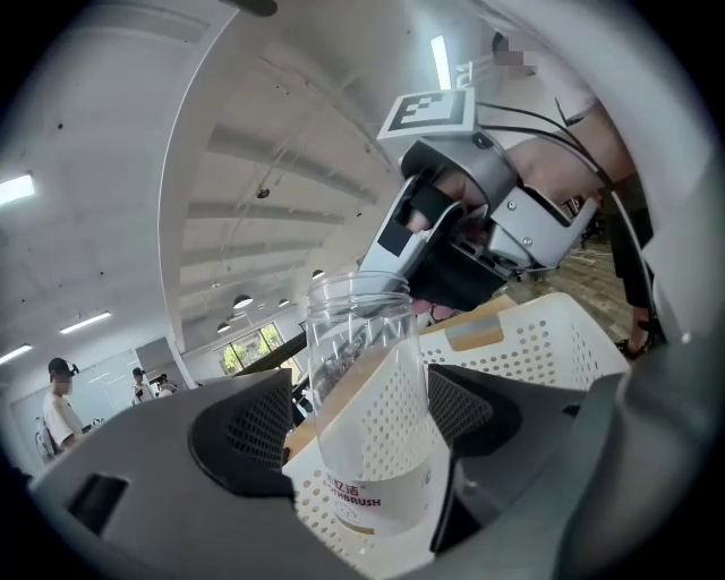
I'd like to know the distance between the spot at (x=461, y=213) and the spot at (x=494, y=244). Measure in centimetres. about 3.3 centimetres
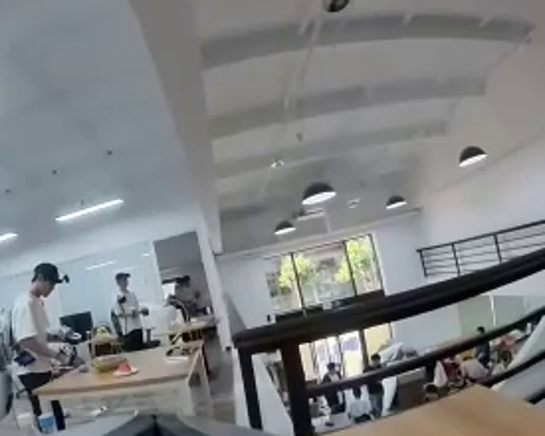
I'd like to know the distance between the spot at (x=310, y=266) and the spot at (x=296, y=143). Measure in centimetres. about 249.9 centimetres
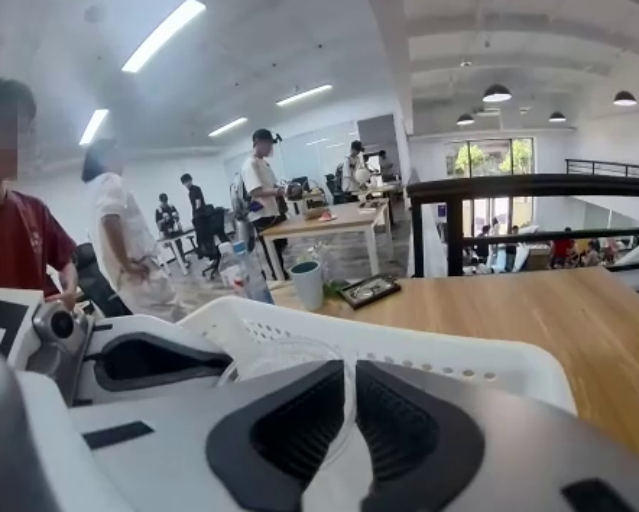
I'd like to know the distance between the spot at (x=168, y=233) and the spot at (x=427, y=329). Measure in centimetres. about 491.6 centimetres
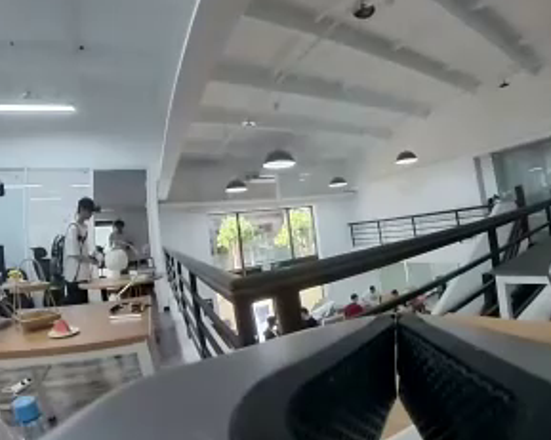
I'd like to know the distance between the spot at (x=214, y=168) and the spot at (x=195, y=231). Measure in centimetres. about 148.7 centimetres
